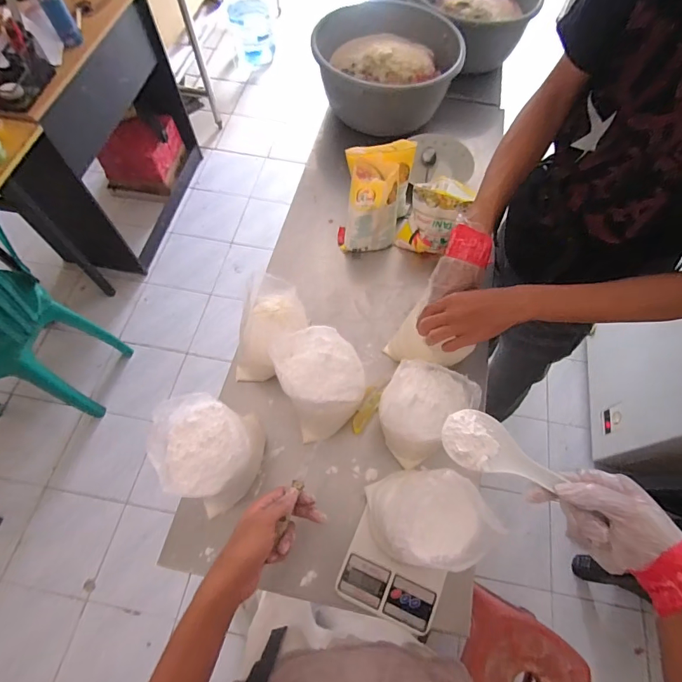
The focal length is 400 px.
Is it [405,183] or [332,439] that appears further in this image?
[405,183]

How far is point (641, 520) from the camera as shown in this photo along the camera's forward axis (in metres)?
0.325

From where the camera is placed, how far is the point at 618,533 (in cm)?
33.7

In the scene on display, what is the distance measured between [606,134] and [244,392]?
0.708 m

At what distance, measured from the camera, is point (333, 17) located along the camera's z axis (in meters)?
1.059

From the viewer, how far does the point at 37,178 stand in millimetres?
1385

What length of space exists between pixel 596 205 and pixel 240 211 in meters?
1.821

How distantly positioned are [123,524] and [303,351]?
1204 millimetres

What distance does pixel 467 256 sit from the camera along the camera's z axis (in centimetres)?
59.9

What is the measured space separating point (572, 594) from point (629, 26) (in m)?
1.547

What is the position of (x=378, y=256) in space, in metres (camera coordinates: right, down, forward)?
(0.088, -0.191, 0.917)

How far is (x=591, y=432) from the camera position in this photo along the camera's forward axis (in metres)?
1.465

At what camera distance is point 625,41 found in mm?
513

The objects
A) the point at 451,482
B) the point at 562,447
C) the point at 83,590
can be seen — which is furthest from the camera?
the point at 562,447

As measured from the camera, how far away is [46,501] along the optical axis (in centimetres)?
142.7

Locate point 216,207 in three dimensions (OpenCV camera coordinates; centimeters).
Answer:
(-64.1, -68.3, 210.8)

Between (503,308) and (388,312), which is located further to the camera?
(388,312)

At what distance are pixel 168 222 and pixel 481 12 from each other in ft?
5.141

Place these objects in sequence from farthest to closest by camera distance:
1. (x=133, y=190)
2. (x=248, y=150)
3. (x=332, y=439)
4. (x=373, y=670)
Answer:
1. (x=248, y=150)
2. (x=133, y=190)
3. (x=332, y=439)
4. (x=373, y=670)

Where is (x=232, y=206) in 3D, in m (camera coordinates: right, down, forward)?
(-0.557, -0.691, 2.111)

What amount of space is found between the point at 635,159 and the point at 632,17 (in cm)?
16.4

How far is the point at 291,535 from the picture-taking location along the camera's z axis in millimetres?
477

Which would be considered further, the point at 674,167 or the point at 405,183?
the point at 405,183
